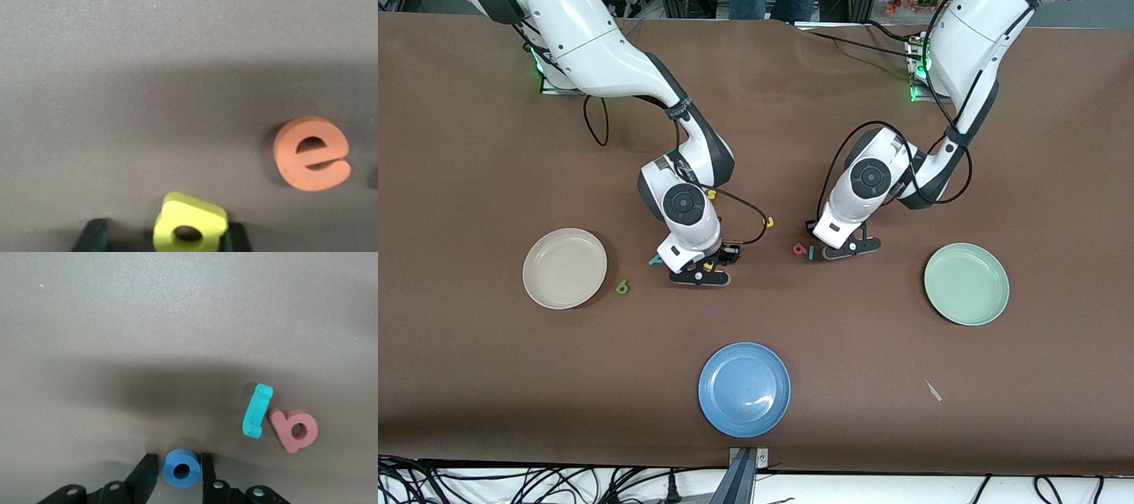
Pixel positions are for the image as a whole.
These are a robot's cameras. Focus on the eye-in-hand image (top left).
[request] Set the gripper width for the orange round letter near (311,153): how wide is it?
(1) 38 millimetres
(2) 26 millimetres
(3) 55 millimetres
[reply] (2)
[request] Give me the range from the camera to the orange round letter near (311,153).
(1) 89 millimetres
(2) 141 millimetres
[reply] (2)
